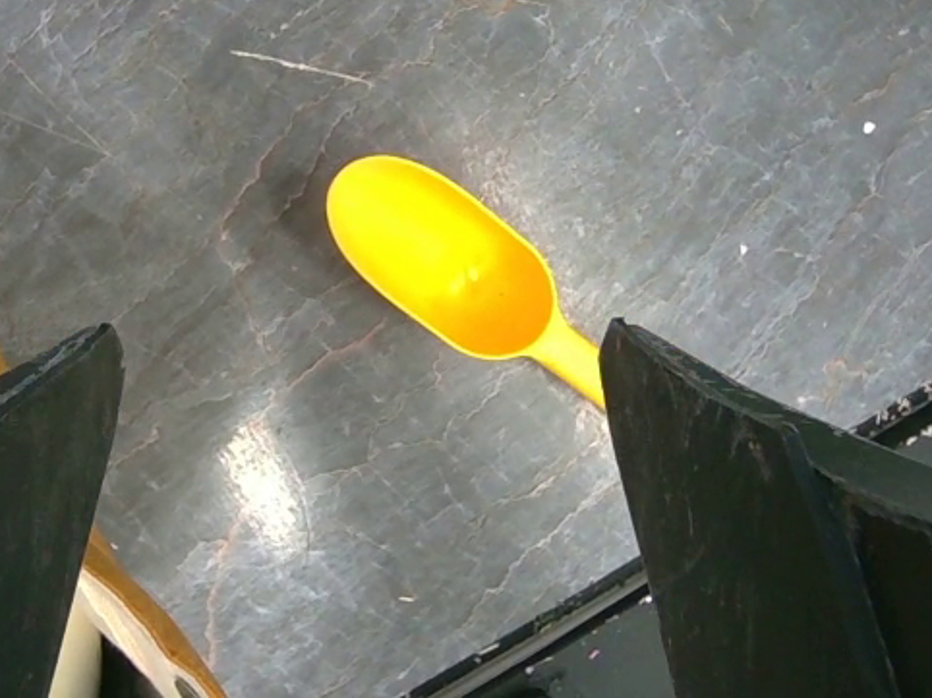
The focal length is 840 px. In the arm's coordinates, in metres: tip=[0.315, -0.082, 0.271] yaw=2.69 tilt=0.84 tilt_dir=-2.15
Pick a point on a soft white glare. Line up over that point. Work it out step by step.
Soft white glare: pixel (263, 466)
Where the gripper would land: (289, 249)
Error right in the picture ~ -0.013 m
Error up in the picture ~ -0.108 m
Picture right, in the arm's axes = (cos(yaw), sin(yaw)) = (cos(2.69), sin(2.69)) = (-0.900, 0.436)
Picture up, in the arm's axes = (-sin(yaw), cos(yaw)) = (-0.436, -0.900)
Move = error right * picture right + error up * picture up = -0.013 * (-0.900, 0.436) + (-0.108) * (-0.436, -0.900) = (0.059, 0.092) m
New position = tip + move = (0.315, -0.082) + (0.059, 0.092) = (0.374, 0.010) m
Length of the move = sqrt(0.059**2 + 0.092**2) = 0.109 m
Lined up already (within 0.02 m)? 0.109 >= 0.02, so no
